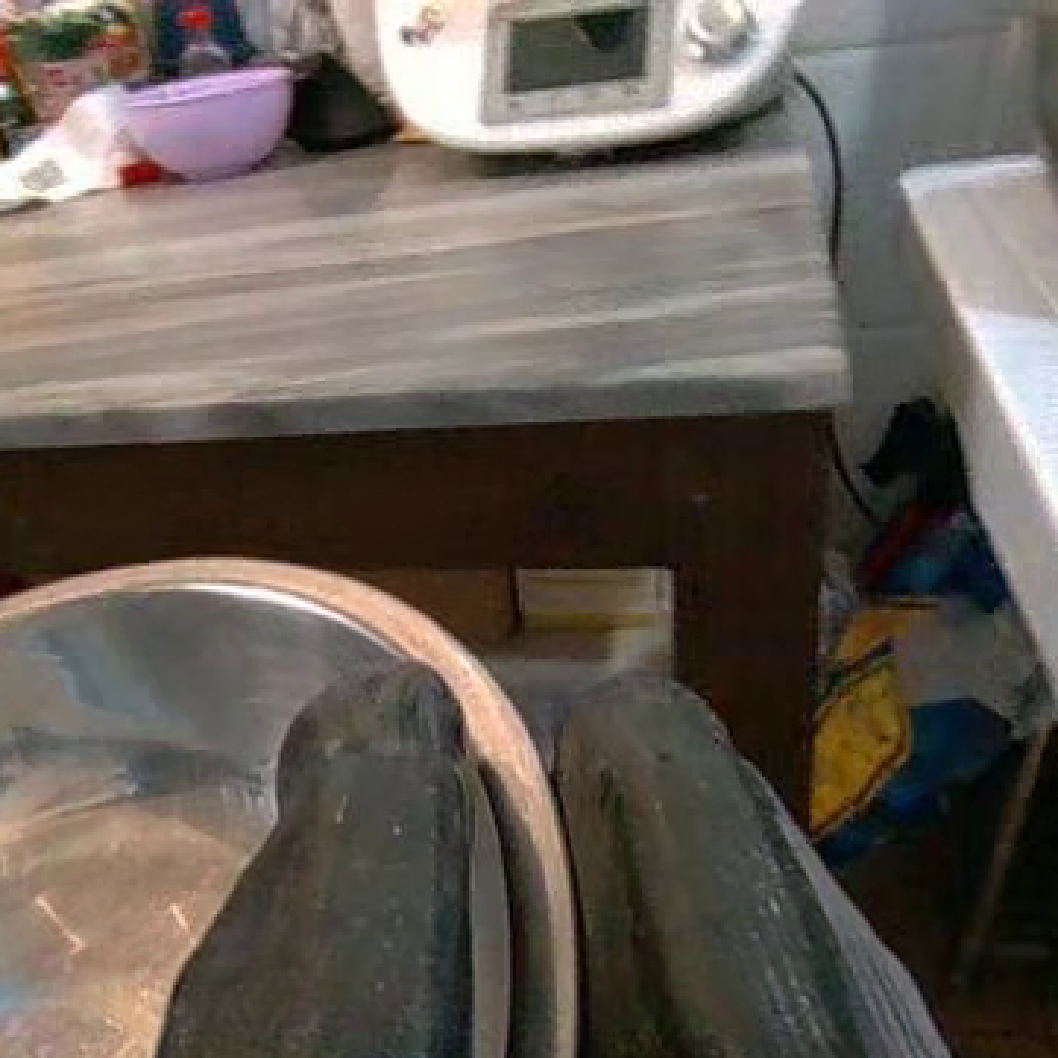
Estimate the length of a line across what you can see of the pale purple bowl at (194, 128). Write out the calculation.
True size: about 11.8 cm
Opposite edges: (134, 139), (287, 113)
Apparent size = sqrt((287 - 134)^2 + (139 - 113)^2) = 155 px
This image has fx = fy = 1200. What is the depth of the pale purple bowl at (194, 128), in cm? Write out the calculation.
Depth = focal length * true size / apparent size = 1200 * 11.8 / 155 = 91.4 cm
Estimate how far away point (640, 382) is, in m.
0.426
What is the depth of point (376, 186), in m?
0.797
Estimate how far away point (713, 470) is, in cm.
44.7
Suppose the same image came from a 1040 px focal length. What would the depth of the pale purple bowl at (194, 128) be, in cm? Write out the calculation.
Depth = focal length * true size / apparent size = 1040 * 11.8 / 155 = 79.2 cm
